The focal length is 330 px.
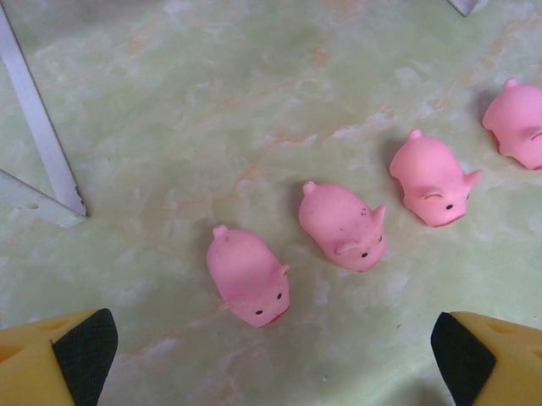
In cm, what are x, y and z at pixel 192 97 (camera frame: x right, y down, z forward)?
(-4.8, -6.5, 20.5)

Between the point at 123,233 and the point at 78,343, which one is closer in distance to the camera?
the point at 78,343

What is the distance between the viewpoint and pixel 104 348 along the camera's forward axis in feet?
0.29

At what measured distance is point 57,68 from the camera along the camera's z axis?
21.3 cm

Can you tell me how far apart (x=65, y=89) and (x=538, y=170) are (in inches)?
11.30

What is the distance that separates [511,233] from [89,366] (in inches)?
7.83

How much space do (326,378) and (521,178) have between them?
0.15m

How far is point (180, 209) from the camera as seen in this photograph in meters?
0.18

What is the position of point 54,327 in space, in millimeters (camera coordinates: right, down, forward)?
(-51, 29, 77)

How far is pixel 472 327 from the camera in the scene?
78mm

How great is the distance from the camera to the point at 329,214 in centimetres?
15.4

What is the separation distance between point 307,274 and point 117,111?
149 mm

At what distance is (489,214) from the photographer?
179 millimetres

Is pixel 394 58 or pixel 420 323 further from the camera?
pixel 394 58

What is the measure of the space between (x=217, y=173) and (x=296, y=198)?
0.05 m

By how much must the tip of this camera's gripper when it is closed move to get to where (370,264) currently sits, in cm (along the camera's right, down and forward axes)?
(4.6, -0.1, 6.1)

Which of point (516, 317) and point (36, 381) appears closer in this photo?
point (36, 381)

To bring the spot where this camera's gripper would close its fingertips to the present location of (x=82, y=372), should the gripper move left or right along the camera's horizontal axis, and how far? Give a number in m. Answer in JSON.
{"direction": "left", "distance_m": 0.047}

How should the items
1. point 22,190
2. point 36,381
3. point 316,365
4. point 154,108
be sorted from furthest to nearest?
point 154,108, point 316,365, point 22,190, point 36,381

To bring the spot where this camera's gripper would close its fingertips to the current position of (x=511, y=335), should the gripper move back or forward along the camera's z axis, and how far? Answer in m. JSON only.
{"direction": "back", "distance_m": 0.023}

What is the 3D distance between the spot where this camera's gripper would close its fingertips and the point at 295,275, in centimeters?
7.5

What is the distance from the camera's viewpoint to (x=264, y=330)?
6.33 inches

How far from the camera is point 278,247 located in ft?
0.57

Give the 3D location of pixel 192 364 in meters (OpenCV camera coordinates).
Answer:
(-0.037, 0.077, 0.156)

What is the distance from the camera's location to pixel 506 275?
0.553 feet

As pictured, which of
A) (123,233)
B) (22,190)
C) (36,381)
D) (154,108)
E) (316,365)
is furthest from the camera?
(154,108)

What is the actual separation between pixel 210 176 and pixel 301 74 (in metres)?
0.09
